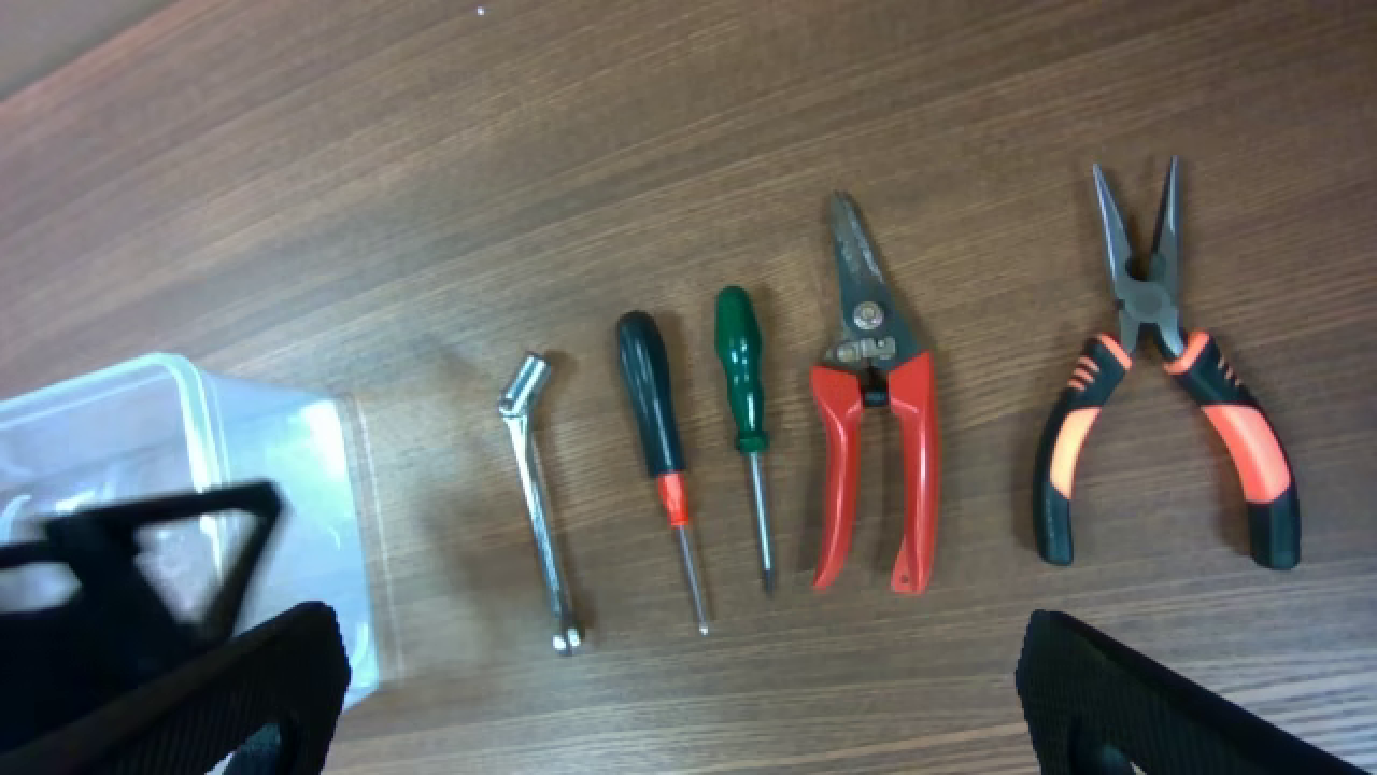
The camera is 317 mm above the tabletop.
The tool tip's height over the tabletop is 224 mm.
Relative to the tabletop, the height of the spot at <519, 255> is 0 mm.
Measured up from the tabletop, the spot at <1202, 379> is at 15 mm.
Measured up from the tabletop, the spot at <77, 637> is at 183 mm.
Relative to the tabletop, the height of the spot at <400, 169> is 0 mm.
